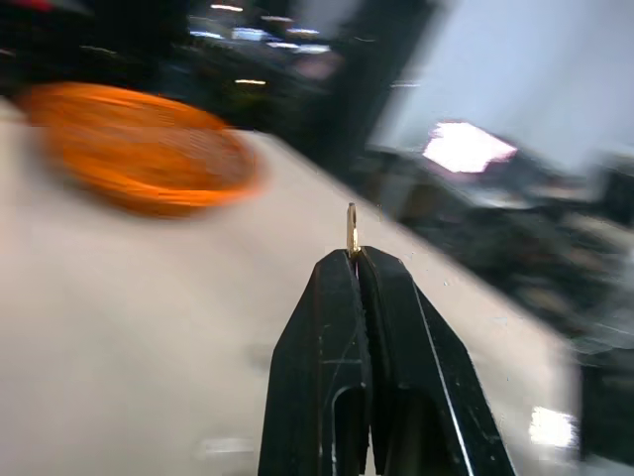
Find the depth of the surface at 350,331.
I'd estimate 6.4 cm.
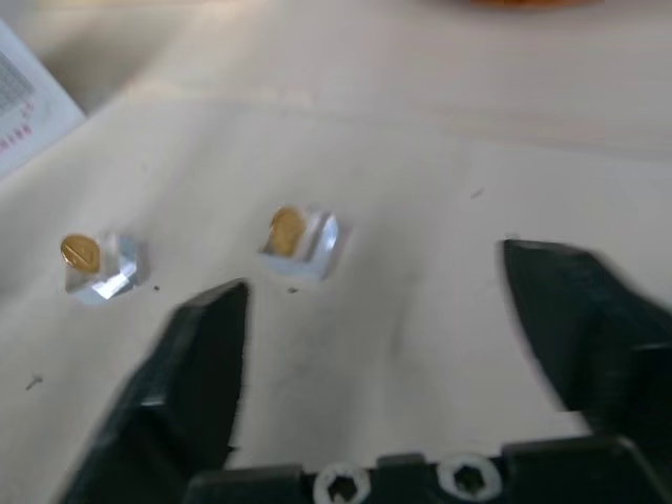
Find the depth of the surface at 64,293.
I'd estimate 20.0 cm.
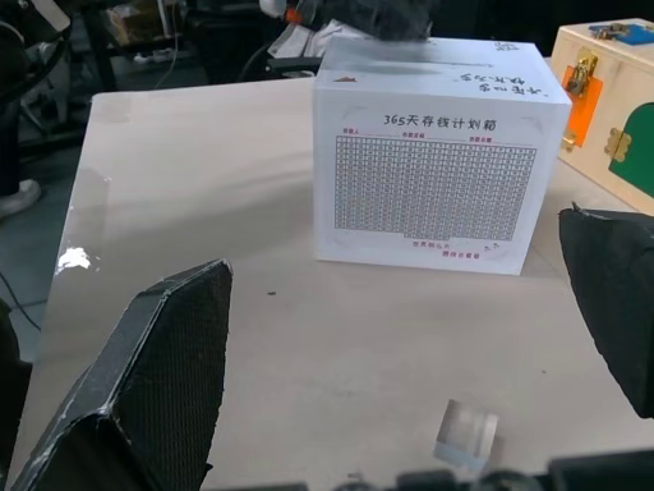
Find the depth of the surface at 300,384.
I'd estimate 30.8 cm.
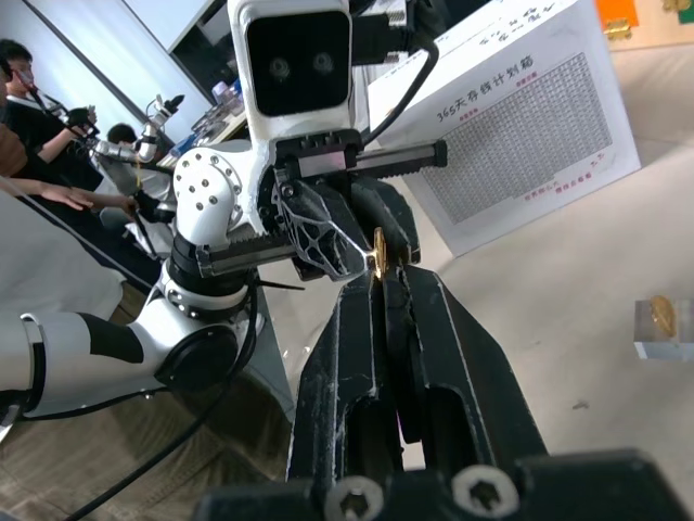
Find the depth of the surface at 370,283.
I'd estimate 8.5 cm.
